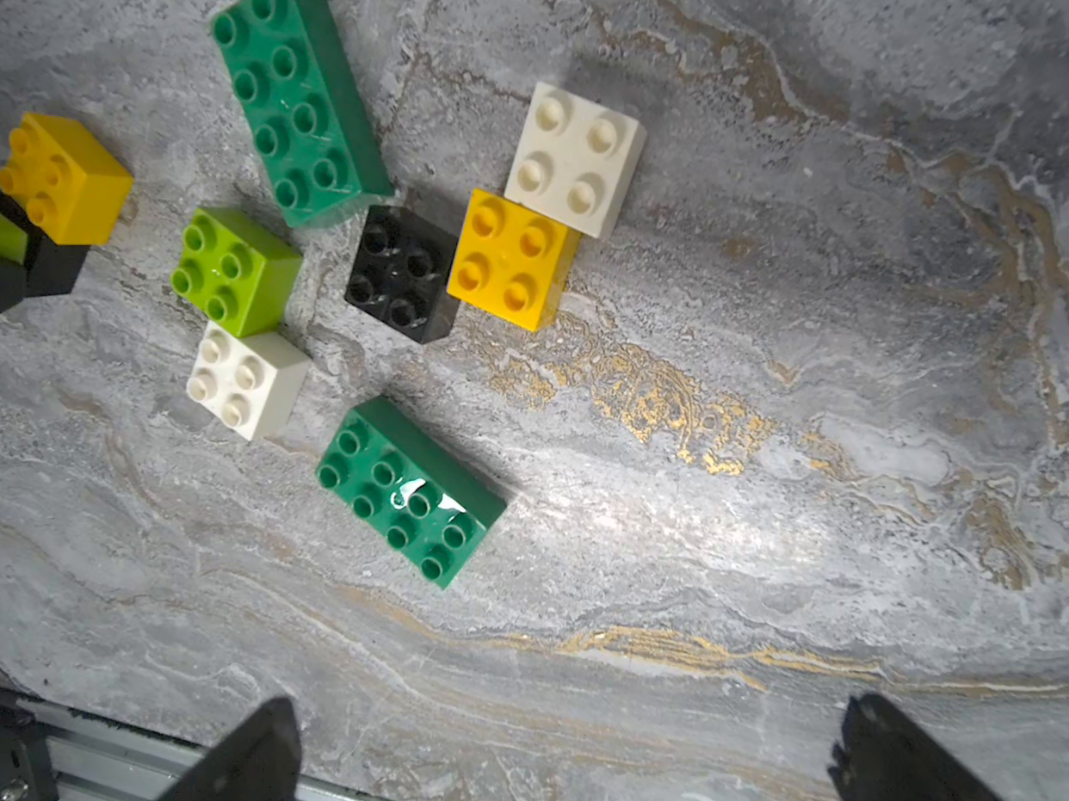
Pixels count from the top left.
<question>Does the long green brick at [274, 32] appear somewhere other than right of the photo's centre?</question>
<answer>Yes.</answer>
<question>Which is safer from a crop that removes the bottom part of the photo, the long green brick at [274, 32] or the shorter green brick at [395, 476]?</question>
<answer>The long green brick.</answer>
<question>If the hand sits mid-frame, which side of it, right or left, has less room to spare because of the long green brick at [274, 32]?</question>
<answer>Left.</answer>
